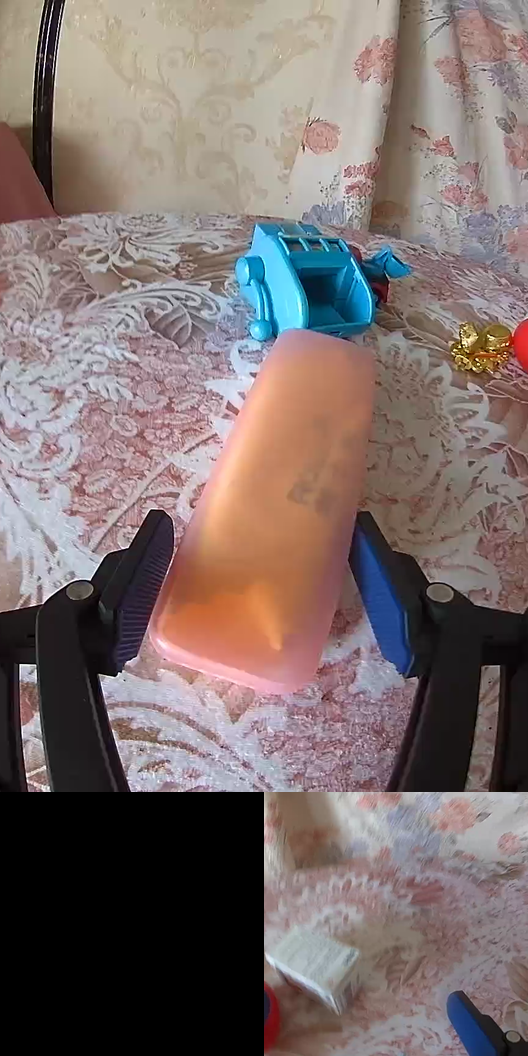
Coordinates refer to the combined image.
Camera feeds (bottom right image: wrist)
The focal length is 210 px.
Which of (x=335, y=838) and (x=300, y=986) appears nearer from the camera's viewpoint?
(x=300, y=986)

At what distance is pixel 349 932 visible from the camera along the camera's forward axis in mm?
212

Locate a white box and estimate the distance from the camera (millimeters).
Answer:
(316, 968), 134 millimeters

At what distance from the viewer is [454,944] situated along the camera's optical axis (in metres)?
0.208

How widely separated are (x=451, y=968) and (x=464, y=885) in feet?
0.492

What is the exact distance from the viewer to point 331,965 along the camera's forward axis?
0.448 ft

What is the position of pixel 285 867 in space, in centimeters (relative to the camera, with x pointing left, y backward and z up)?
(22.9, -38.9, 12.3)

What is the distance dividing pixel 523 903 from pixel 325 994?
29.4cm

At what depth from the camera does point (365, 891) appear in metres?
0.264

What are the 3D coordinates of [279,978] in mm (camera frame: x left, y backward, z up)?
(104, -164, -50)

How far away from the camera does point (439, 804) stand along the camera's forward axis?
46.1 cm

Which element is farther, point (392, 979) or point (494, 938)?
point (494, 938)

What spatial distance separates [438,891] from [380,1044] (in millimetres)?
201

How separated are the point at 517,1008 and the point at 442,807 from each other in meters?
0.479

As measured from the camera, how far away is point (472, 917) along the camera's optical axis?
24.1 centimetres

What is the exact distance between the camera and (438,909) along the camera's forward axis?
0.811ft

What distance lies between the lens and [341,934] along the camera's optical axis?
0.209m

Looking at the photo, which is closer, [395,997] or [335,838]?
[395,997]
